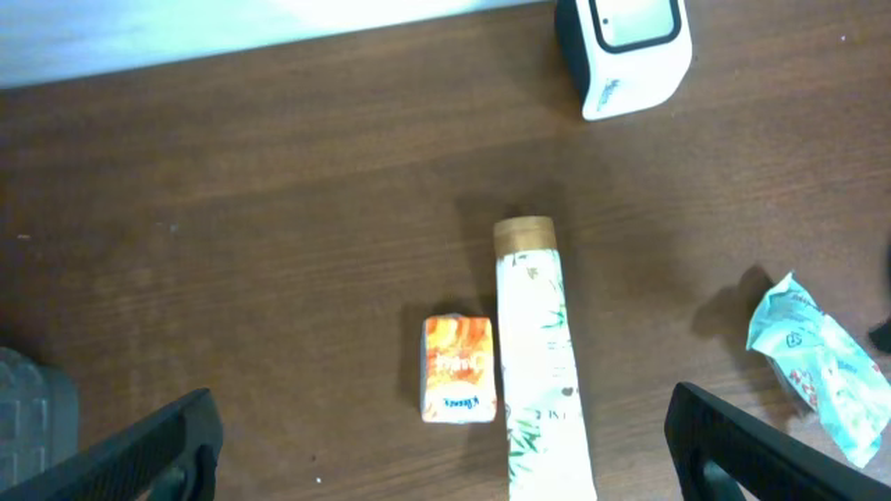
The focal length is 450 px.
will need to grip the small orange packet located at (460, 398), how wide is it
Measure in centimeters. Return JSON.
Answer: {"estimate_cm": 5.3}
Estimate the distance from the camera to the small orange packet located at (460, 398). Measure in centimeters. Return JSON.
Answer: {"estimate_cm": 33.3}
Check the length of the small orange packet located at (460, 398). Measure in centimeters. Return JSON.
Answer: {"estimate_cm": 7.7}
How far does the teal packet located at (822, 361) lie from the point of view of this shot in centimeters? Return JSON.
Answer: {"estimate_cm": 31.1}
